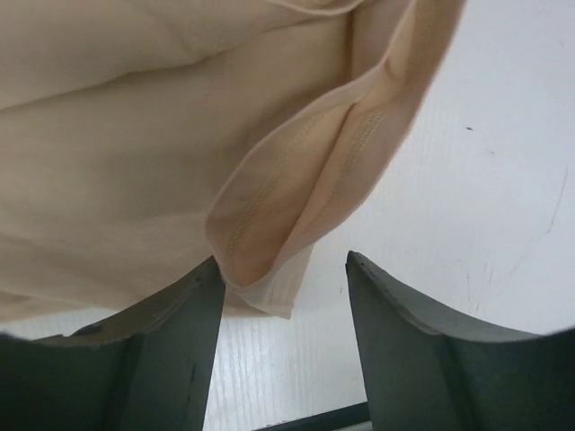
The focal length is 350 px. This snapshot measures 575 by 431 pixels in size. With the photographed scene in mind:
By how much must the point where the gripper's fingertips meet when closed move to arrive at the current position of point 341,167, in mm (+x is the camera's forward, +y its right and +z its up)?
(3, 24, 41)

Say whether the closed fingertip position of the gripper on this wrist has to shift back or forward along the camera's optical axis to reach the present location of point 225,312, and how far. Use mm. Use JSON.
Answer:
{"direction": "forward", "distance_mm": 41}

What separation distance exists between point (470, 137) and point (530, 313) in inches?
6.08

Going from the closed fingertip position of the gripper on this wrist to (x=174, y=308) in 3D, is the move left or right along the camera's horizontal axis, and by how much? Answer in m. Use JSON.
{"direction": "left", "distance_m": 0.028}

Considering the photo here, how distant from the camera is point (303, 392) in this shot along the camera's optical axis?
227 mm

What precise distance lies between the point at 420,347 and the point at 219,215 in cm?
10.1

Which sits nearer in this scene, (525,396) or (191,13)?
(525,396)

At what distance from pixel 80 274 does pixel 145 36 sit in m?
0.113

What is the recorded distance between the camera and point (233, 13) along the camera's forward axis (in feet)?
0.491

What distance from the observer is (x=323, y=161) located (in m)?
0.157

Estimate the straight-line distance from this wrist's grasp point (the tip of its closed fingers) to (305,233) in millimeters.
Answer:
15

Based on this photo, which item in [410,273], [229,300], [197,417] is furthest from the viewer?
[410,273]

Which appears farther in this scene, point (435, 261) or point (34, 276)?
point (435, 261)

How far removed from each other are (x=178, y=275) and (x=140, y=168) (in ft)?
0.185

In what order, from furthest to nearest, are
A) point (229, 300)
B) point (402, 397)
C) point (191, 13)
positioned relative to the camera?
point (229, 300) → point (191, 13) → point (402, 397)

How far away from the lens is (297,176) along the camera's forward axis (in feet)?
0.507

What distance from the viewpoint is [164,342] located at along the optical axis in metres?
0.078

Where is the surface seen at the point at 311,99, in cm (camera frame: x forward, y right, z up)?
(17.1, 1.0, 6.1)

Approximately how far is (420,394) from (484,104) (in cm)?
18.9

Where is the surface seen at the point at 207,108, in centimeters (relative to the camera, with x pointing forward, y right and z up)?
(15.8, -3.8, 5.2)

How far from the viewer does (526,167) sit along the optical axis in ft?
0.730

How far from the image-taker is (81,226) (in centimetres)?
16.0

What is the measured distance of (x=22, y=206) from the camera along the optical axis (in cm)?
15.4

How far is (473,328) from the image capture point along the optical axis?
6.9cm

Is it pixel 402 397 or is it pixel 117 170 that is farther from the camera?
pixel 117 170

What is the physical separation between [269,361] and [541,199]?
21.1cm

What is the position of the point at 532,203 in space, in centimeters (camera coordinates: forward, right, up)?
(23.2, 16.4, 1.3)
